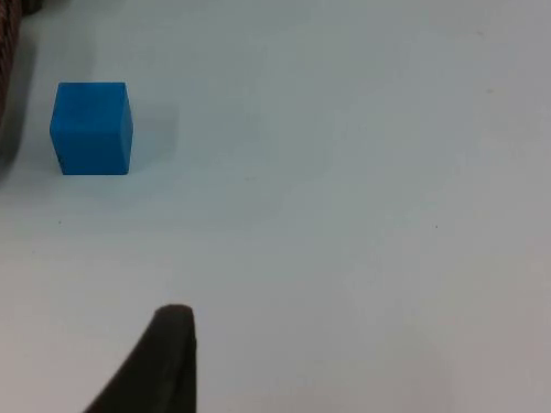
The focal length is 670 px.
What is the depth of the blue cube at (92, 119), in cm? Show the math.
Physical size ≈ 6.7 cm
Endpoints: (92, 83), (92, 174)
Apparent size = 174 - 83 = 91 px
Distance = focal length * physical size / apparent size = 670 * 6.7 / 91 = 49.3 cm
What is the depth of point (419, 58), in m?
0.580
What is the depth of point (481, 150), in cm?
51.3
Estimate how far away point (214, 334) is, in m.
0.418
